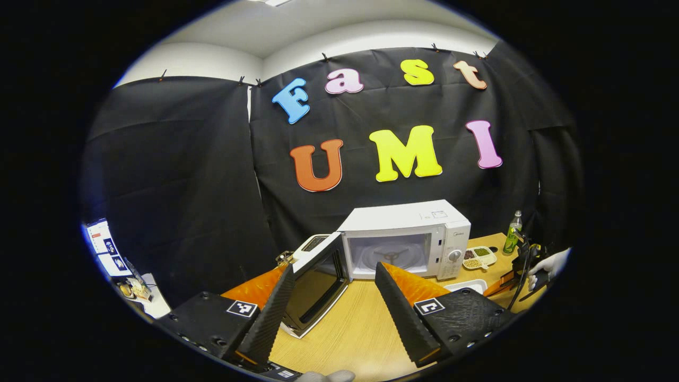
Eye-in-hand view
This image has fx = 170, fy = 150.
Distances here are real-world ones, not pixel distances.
d(the point at <444, 272>, the point at <389, 130>): 29.5 inches
the point at <206, 173> distance from lens: 27.6 inches
farther of the point at <389, 130> and the point at <241, 289>: The point at <389, 130>
distance camera to the point at <296, 145>: 35.2 inches
the point at <241, 289>–the point at <245, 237> distance: 36.9 inches
the point at <245, 237> z distance from camera: 33.8 inches
